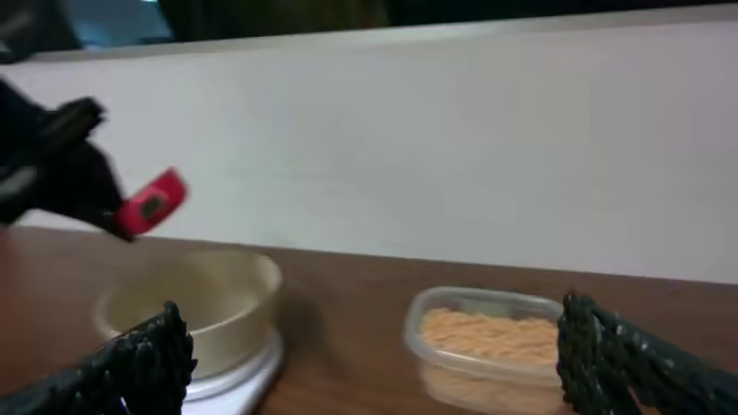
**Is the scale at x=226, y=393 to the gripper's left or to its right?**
Left.

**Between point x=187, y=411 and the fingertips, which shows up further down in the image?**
Point x=187, y=411.

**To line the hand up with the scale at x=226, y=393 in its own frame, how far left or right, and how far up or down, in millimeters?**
129 millimeters to the left and 228 millimeters down.

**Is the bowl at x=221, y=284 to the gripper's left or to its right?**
Left.

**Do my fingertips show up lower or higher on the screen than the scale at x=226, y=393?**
Higher.

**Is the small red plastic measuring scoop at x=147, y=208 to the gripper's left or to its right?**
Left.

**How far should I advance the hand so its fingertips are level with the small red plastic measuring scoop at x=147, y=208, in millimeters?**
178 millimeters.

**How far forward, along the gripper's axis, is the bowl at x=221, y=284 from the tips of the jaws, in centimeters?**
29.1 centimeters.

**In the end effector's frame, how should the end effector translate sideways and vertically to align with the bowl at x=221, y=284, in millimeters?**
172 millimeters to the left and 198 millimeters down.

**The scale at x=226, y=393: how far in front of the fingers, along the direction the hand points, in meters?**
0.166 meters.

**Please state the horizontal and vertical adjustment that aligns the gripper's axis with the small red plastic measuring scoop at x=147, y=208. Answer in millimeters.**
164 millimeters to the left and 46 millimeters down.

